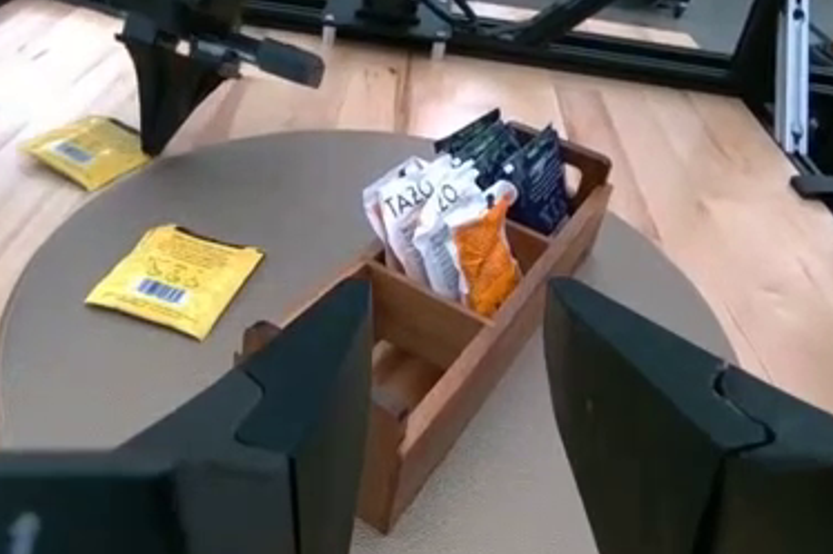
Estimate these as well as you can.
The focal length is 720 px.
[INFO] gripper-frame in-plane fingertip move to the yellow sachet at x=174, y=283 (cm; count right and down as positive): [-13, 12]
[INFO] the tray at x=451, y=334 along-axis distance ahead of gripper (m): 0.19
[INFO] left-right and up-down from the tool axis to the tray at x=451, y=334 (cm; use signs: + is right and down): [1, 12]
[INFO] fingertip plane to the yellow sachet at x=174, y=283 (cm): 24
